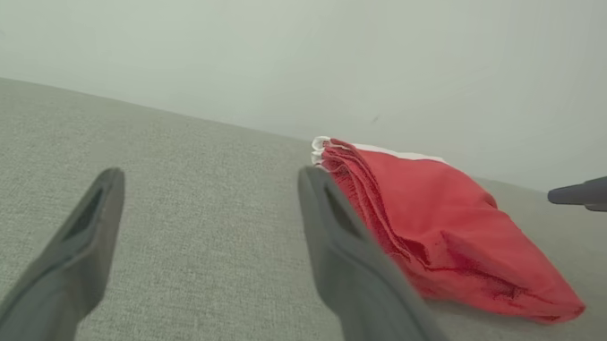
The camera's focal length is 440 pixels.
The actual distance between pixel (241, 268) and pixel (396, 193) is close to 0.129 m.
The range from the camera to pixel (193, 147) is 0.399 m.
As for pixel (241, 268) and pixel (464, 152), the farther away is pixel (464, 152).
